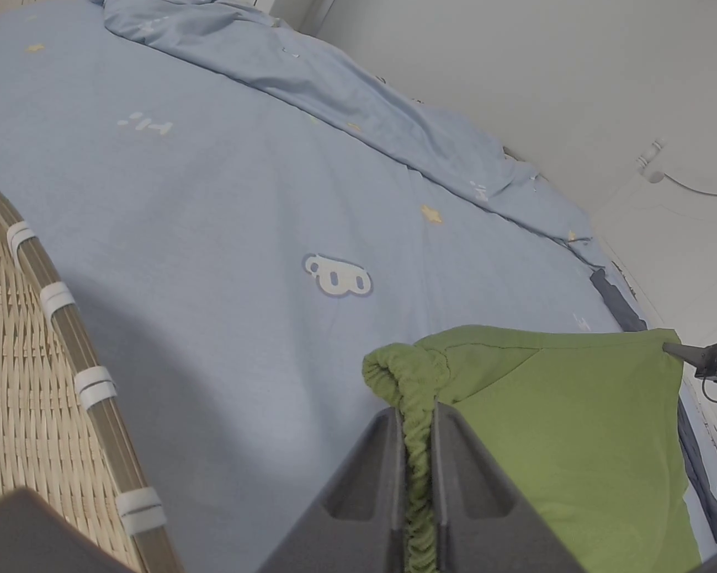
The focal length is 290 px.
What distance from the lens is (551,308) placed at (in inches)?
13.77

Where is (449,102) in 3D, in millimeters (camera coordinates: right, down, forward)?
(426, -924, 1207)

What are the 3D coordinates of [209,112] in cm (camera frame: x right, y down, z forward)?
(-16.7, -17.9, 26.3)

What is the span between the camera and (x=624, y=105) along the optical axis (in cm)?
92.8

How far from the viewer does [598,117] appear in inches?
42.38

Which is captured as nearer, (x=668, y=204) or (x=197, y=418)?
(x=197, y=418)

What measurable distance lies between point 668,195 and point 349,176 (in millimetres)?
1299

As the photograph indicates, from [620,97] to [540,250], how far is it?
149.4cm

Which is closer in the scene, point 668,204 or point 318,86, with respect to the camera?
point 318,86

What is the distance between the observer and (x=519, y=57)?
38.84 inches

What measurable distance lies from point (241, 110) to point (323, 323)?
0.277 metres

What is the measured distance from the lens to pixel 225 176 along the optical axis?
0.219m

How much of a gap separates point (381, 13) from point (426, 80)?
0.385 m

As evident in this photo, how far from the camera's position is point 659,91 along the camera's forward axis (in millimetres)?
734

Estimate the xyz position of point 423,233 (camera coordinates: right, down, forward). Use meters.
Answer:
(0.070, -0.058, 0.303)

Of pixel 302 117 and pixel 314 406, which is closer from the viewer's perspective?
pixel 314 406

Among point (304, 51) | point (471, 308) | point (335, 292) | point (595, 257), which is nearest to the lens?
point (335, 292)

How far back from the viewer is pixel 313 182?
0.270 m

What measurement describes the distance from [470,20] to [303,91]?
3.938 ft

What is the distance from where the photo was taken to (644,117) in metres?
0.796

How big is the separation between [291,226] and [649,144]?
1.571 meters

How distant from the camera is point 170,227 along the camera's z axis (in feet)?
0.554

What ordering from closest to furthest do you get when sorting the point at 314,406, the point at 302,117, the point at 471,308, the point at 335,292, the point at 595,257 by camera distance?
1. the point at 314,406
2. the point at 335,292
3. the point at 471,308
4. the point at 302,117
5. the point at 595,257
